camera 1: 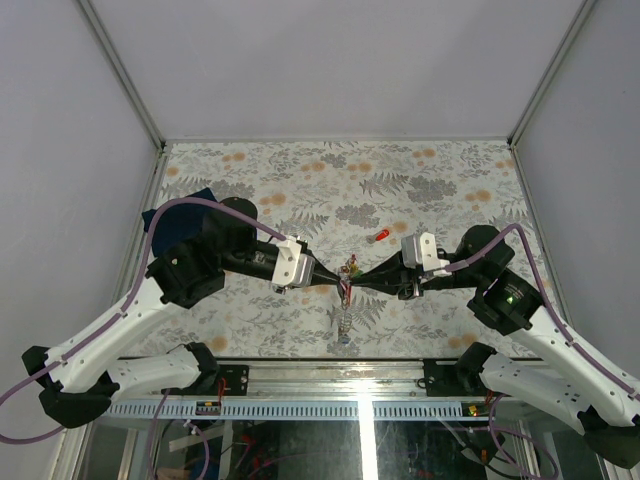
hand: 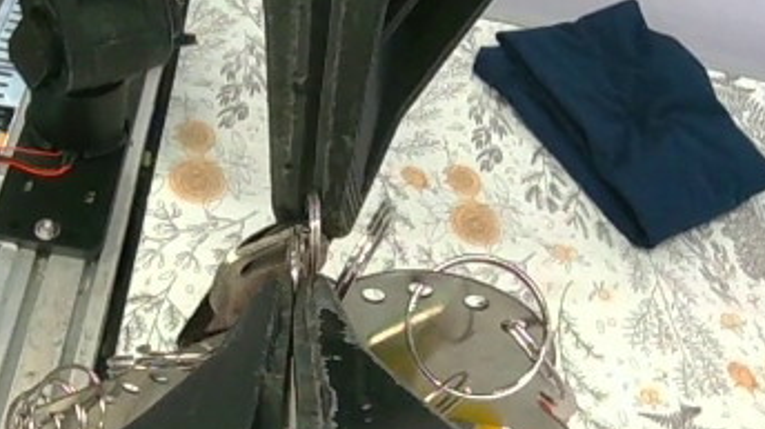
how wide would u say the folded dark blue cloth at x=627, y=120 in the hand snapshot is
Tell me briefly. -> Something like 20.8 cm.
